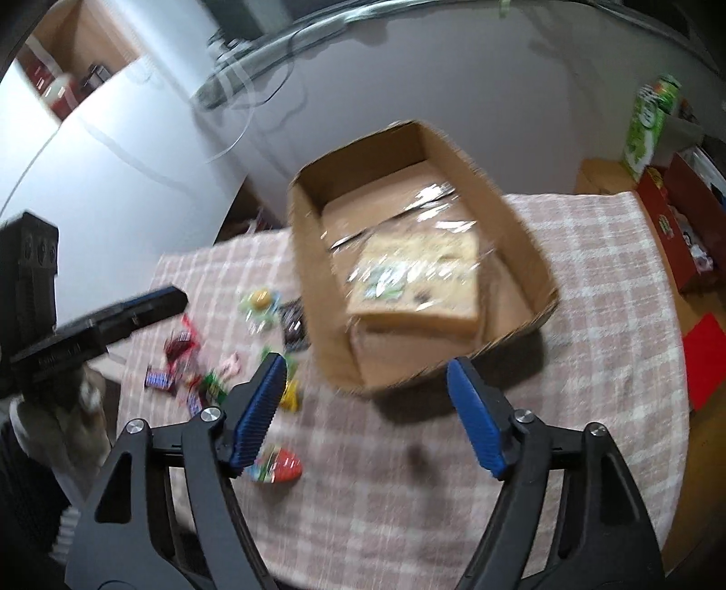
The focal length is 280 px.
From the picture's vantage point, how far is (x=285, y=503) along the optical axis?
0.632ft

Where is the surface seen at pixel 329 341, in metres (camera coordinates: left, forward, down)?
(0.027, 0.212, 0.042)

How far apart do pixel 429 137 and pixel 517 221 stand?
156 mm

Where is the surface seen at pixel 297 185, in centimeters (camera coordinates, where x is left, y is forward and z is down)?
(7.8, 30.4, -11.7)

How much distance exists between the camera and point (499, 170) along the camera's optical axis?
0.63 m

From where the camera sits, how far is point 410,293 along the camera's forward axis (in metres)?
0.21

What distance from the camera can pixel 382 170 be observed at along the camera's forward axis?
1.075ft

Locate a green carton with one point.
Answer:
[649,121]

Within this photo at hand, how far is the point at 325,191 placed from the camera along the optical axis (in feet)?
1.09

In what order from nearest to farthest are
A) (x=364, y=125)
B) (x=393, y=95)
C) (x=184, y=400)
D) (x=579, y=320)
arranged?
(x=579, y=320)
(x=184, y=400)
(x=393, y=95)
(x=364, y=125)

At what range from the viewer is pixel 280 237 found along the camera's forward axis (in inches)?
14.00

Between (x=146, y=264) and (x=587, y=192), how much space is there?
1.06 meters

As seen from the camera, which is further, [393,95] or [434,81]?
[393,95]

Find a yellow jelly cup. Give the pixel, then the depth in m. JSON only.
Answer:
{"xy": [261, 299], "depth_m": 0.294}

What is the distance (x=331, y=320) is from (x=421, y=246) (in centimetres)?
9.7

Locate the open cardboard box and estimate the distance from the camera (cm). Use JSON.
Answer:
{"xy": [309, 254], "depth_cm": 26.2}

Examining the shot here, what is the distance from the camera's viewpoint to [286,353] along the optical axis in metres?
0.27

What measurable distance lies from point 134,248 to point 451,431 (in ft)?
2.04

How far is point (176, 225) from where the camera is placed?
535 mm

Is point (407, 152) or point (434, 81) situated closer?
point (407, 152)
